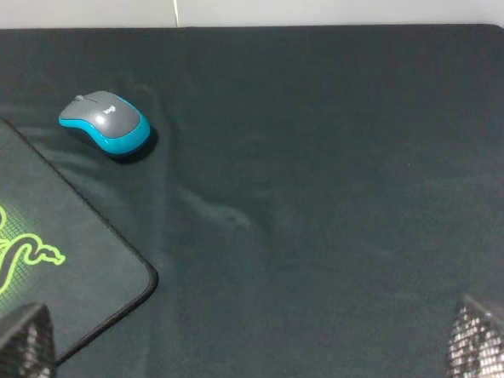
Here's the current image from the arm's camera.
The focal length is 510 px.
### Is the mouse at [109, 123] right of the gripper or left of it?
Left!

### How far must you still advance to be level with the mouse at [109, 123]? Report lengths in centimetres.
Roughly 35.9cm.

